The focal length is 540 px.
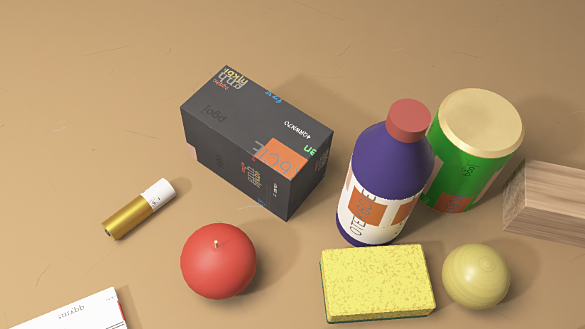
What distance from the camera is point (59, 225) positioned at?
0.503 m

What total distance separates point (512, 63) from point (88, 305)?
0.534m

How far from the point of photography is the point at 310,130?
1.565 feet

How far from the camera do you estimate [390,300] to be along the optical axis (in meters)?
0.454

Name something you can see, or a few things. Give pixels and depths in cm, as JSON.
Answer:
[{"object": "bottle", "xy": [386, 176], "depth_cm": 40.5}, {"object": "ball", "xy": [476, 276], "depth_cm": 44.3}, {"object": "can", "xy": [469, 148], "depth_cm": 44.3}, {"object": "box", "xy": [256, 141], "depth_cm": 46.7}]

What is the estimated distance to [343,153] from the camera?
564 mm

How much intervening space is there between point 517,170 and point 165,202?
339 millimetres

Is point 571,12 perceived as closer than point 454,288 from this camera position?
No

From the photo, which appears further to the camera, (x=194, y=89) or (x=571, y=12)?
(x=571, y=12)

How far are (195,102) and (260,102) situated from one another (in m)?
0.059

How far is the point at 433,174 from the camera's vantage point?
494mm

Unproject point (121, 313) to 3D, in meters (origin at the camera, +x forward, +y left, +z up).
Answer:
(0.453, 0.144, -0.125)

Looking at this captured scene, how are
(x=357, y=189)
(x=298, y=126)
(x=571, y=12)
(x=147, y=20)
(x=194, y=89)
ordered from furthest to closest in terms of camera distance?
(x=571, y=12)
(x=147, y=20)
(x=194, y=89)
(x=298, y=126)
(x=357, y=189)

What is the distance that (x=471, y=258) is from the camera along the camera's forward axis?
451 millimetres

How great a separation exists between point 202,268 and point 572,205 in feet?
1.086

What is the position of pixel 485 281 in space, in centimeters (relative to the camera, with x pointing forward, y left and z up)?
(44.1, -15.9, -9.5)

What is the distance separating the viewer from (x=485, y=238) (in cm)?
52.1

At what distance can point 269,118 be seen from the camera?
1.580ft
